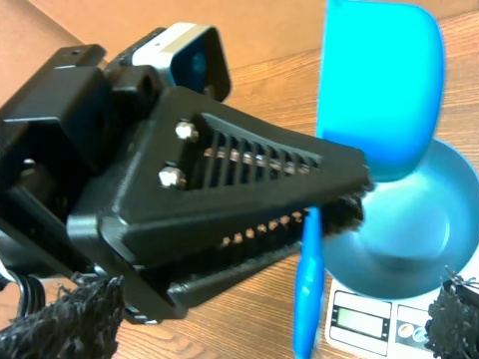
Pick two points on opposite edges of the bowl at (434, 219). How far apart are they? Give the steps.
True size ≈ 15.2 cm
Edges: (355, 291), (476, 171)
Size in the image = √((476 - 355)² + (291 - 171)²) = 170 px
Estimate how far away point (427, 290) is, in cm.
27.6
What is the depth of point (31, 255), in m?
0.10
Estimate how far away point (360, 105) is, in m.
0.12
